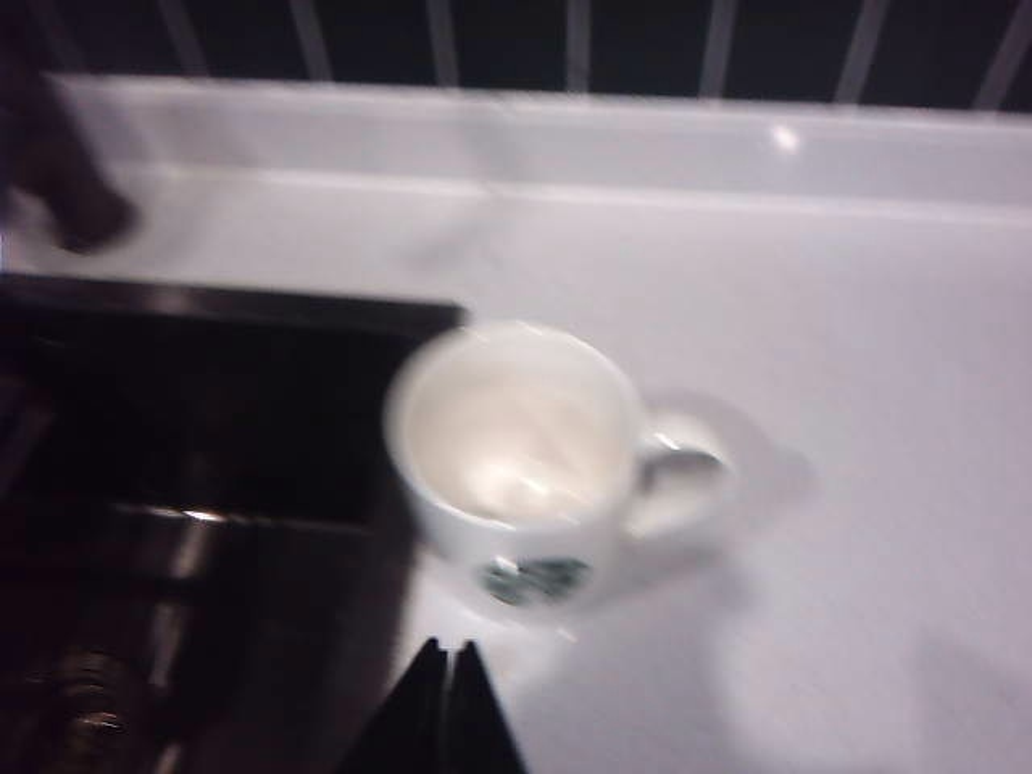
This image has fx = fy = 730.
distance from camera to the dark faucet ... 39 cm
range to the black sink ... 37 cm
